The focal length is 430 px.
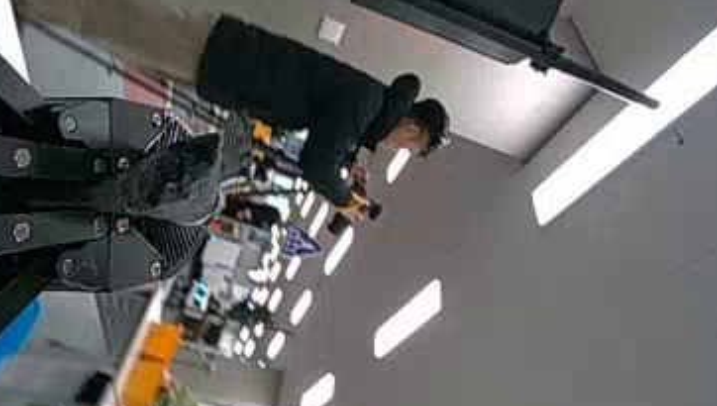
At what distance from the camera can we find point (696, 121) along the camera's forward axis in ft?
6.063

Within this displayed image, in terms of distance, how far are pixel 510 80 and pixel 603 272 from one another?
1182 mm

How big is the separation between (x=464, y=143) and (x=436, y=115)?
8.316 ft

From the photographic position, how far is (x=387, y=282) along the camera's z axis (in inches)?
186.47

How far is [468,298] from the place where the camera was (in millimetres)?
3110

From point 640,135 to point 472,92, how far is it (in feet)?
2.979

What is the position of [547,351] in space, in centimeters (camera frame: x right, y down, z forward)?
(96.5, 76.1, 223.5)

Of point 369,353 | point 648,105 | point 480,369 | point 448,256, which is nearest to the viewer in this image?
point 648,105

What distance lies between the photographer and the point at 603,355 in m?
1.925

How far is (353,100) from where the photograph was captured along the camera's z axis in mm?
1387

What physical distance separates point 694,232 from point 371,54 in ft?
5.709

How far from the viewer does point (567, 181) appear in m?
2.490

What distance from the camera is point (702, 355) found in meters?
1.554

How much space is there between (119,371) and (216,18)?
1.523 m

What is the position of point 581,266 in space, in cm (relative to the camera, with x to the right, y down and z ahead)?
(112.1, 31.9, 220.1)

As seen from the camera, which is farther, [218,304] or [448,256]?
[218,304]

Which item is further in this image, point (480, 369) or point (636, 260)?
point (480, 369)

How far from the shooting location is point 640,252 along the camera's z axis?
6.249 feet

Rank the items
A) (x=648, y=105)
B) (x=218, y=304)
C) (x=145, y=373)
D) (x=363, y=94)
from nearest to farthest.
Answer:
1. (x=363, y=94)
2. (x=648, y=105)
3. (x=145, y=373)
4. (x=218, y=304)

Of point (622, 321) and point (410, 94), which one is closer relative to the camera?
point (410, 94)

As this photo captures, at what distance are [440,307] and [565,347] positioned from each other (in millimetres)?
1352

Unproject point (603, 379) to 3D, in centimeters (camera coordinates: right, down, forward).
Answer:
(105.3, 76.1, 189.0)

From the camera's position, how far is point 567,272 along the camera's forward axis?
2.275 metres
